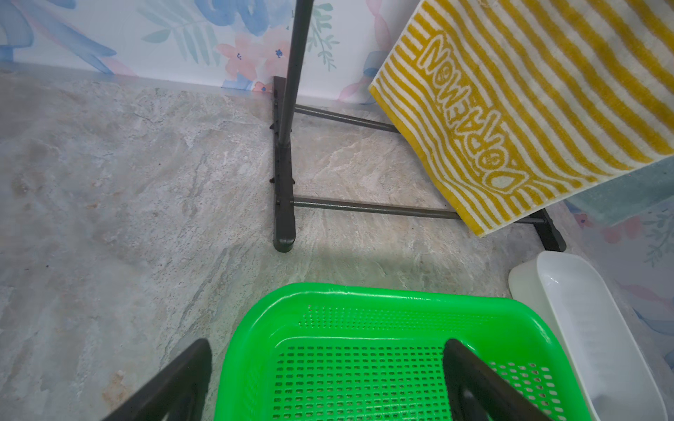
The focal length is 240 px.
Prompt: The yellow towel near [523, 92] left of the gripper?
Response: No.

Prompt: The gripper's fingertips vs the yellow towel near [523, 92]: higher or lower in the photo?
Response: Lower.

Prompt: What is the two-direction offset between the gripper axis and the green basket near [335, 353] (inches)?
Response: Right 0.2 inches, down 7.1 inches.

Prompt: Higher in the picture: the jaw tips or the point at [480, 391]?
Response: The jaw tips.

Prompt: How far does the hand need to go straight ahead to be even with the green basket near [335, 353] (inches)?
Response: Around 4.8 inches.

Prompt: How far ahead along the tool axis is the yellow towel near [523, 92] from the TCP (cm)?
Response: Around 26.9 centimeters.

